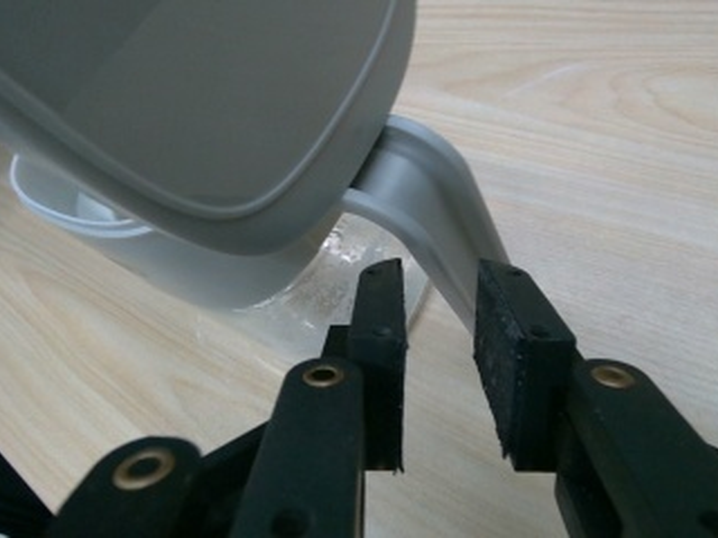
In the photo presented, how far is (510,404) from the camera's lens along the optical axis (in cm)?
7.6

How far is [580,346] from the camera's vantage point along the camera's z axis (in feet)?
0.501

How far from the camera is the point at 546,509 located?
0.442ft

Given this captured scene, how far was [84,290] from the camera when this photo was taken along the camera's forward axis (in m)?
0.266

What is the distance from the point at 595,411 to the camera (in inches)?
2.42

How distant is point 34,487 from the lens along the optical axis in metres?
0.215

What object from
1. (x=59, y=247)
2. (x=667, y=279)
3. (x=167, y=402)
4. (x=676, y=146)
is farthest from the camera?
(x=59, y=247)

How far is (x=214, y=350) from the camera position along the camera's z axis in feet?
0.695

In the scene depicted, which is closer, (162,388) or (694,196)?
(694,196)

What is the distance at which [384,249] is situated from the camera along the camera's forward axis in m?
0.202

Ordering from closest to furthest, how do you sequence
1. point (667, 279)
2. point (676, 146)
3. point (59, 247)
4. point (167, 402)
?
point (667, 279)
point (676, 146)
point (167, 402)
point (59, 247)

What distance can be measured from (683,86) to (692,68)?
0.033ft

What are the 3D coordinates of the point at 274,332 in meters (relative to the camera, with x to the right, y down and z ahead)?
(-0.034, 0.026, 0.204)

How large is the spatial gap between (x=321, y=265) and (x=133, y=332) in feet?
0.322

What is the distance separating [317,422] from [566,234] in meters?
0.141

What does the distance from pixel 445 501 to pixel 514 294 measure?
9.1 cm

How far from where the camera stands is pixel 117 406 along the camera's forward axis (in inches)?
8.60

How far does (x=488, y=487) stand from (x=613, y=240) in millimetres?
94

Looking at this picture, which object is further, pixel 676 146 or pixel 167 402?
pixel 167 402

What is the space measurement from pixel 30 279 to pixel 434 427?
0.251m

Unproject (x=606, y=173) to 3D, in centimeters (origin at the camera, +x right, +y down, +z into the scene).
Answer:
(9.4, -3.6, 17.8)

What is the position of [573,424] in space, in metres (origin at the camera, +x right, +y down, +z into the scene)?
(0.032, 0.023, 0.069)

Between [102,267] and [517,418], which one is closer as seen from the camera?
[517,418]
